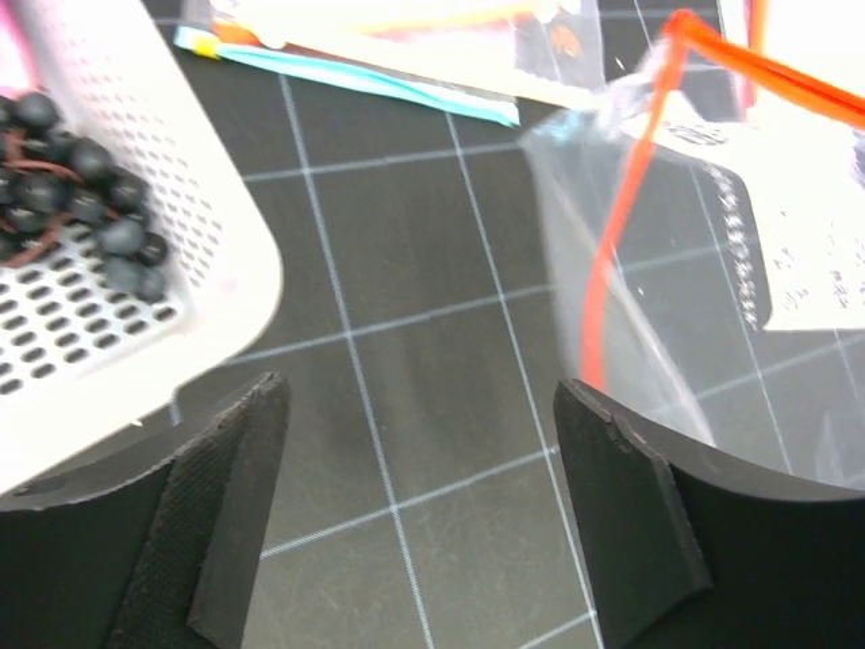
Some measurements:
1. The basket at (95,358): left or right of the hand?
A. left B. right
A
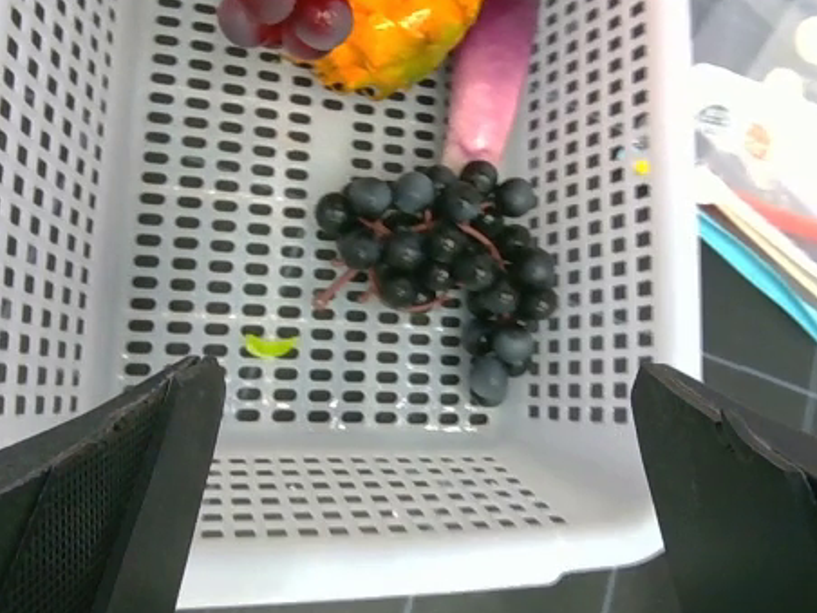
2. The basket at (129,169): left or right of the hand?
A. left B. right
A
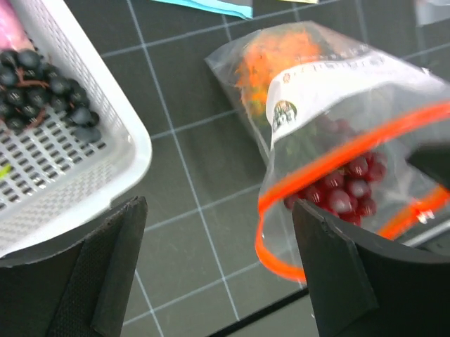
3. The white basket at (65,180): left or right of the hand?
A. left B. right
A
